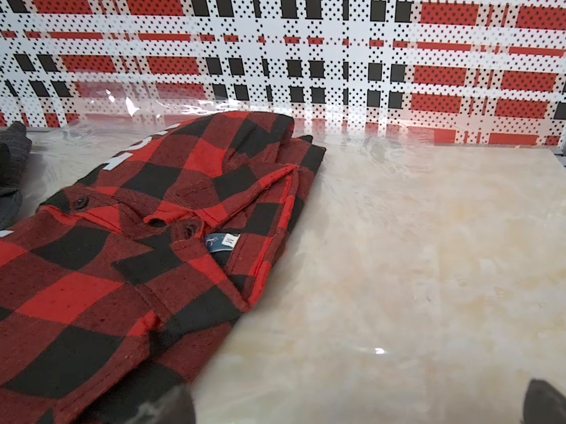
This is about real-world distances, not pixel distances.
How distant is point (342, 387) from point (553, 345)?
0.15m

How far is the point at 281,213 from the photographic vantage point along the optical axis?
30.6 centimetres

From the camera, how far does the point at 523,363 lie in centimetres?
19.6

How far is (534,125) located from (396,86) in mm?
198

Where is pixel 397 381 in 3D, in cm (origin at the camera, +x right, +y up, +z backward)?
(7.3, -10.0, -20.3)

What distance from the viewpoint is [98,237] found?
11.80 inches

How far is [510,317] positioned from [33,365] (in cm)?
29.9

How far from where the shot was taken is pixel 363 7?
405 millimetres

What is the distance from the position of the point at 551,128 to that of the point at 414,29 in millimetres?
229

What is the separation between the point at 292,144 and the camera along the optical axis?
1.269ft

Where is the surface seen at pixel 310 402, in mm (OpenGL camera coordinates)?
(18, -108, -205)

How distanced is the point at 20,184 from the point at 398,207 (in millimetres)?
417

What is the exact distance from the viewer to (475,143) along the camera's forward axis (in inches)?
17.40

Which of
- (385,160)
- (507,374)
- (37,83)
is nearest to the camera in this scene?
(507,374)

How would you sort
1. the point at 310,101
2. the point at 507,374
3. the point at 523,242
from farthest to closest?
the point at 310,101 > the point at 523,242 > the point at 507,374

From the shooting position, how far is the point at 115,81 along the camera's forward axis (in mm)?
539

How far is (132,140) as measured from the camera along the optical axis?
21.12 inches

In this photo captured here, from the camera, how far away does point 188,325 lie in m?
0.23

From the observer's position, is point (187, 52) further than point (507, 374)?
Yes

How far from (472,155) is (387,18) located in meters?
0.20

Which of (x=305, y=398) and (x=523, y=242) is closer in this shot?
(x=305, y=398)

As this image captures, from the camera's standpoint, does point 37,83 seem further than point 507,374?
Yes

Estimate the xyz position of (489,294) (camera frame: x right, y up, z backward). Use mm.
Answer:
(163, -61, -241)
